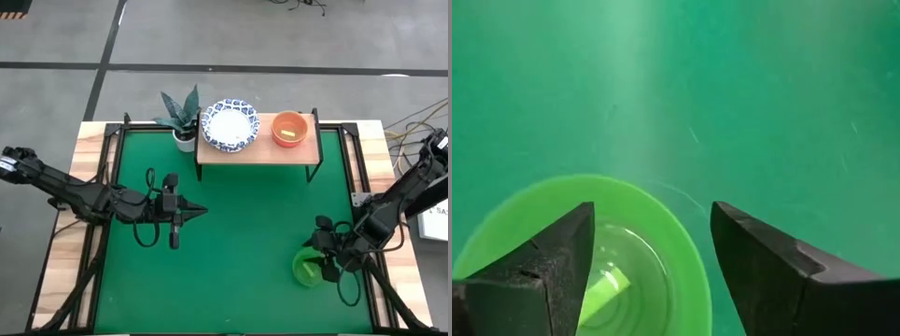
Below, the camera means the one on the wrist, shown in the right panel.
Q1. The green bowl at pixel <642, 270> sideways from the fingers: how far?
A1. 0.5 cm to the left

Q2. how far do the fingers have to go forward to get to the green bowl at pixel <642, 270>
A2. 5.8 cm

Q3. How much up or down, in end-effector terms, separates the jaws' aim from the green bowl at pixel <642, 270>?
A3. 7.0 cm down

